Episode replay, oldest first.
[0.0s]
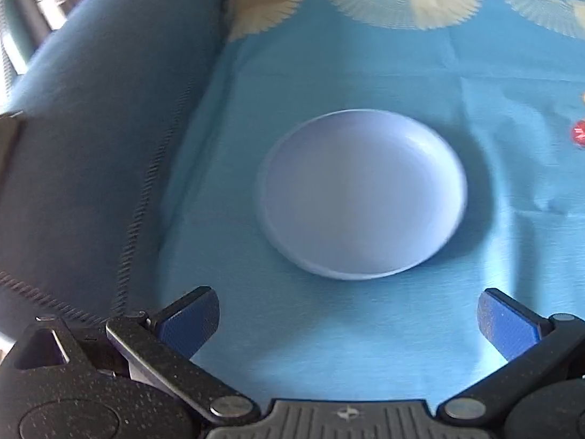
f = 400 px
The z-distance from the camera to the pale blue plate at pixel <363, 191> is 15 inches.
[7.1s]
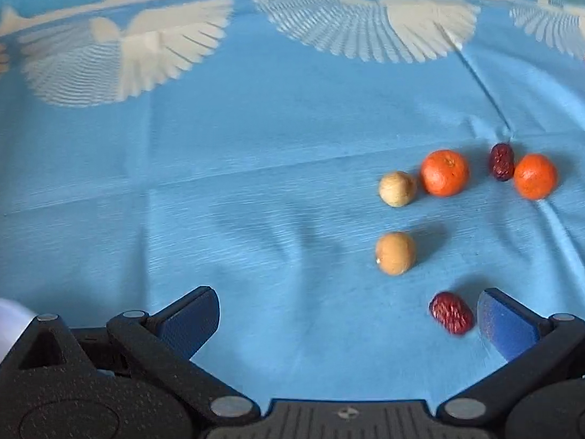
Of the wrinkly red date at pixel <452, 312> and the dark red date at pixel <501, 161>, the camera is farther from the dark red date.
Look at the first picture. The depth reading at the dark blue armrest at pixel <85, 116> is 12 inches.
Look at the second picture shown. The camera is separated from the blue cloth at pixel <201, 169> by 11 inches.
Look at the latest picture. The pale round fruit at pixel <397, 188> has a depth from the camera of 11 inches.
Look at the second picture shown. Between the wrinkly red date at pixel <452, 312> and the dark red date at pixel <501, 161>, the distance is 6 inches.
